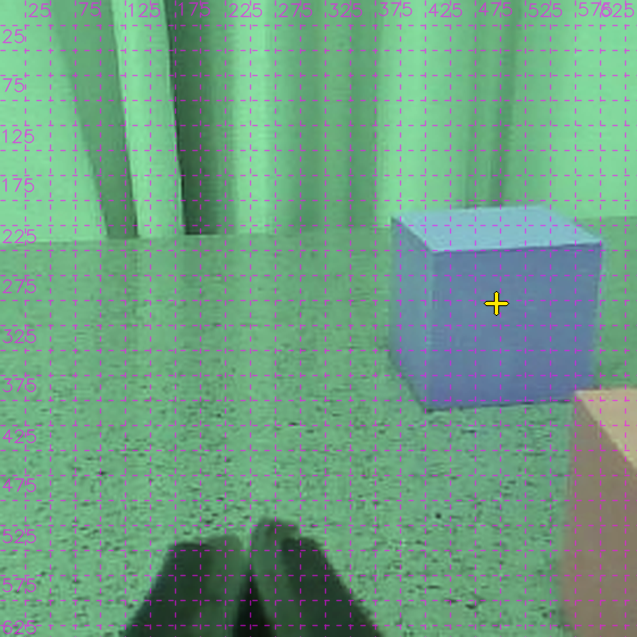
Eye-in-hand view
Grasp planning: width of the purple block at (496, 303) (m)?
0.081
